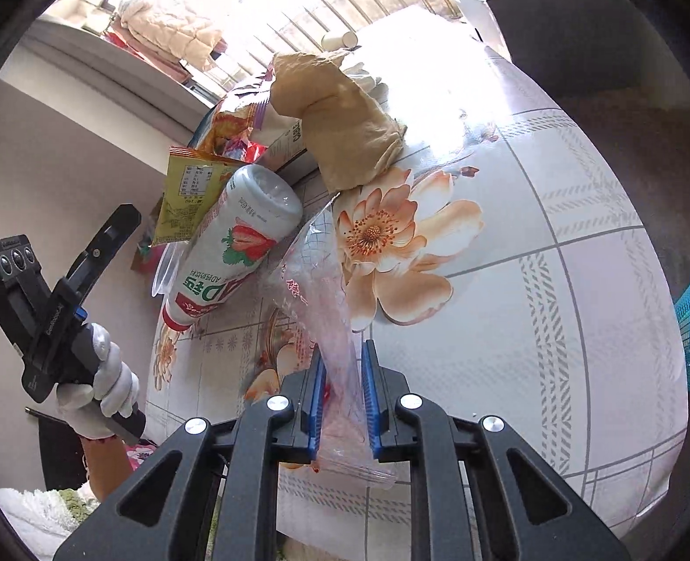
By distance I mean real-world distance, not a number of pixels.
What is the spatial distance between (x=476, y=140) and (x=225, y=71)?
99.60 inches

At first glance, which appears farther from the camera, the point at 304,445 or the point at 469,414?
the point at 469,414

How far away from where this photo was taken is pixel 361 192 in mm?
178

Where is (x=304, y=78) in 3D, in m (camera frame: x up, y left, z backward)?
(0.188, 0.037, -0.198)

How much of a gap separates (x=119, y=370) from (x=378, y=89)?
0.379m

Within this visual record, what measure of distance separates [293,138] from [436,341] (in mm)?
222

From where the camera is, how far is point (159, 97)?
32.89 inches

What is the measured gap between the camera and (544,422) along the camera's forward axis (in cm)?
6.9

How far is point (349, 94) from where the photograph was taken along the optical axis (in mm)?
207

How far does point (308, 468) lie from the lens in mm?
123

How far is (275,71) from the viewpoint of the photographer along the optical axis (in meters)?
0.204

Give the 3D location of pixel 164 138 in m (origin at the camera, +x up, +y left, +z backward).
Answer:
(0.712, 0.889, -0.987)

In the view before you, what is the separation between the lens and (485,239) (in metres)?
0.112

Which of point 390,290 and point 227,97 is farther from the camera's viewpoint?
point 227,97

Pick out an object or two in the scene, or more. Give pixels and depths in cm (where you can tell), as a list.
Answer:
- clear printed plastic bag (318,293)
- bottle (238,259)
- flowered table (520,303): 9.3 cm

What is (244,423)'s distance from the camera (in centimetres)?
6.4

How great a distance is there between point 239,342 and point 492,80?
0.948 feet

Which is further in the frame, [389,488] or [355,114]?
[355,114]
